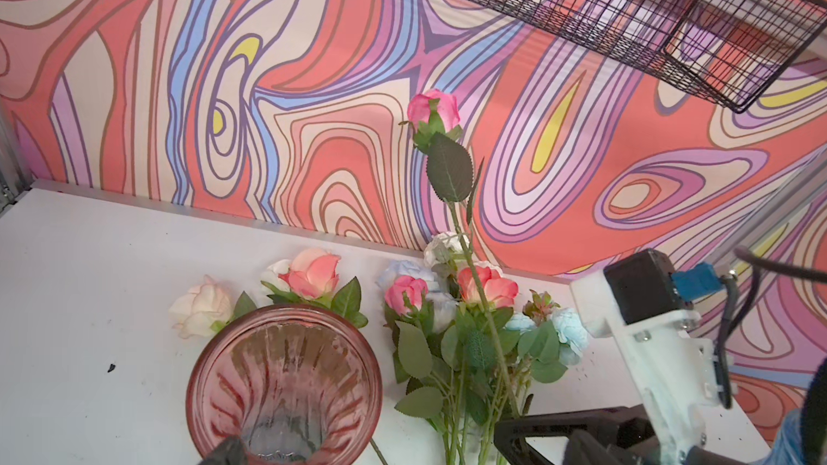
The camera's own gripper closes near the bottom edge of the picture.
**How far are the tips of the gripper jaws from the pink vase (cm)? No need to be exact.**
Roughly 17cm.

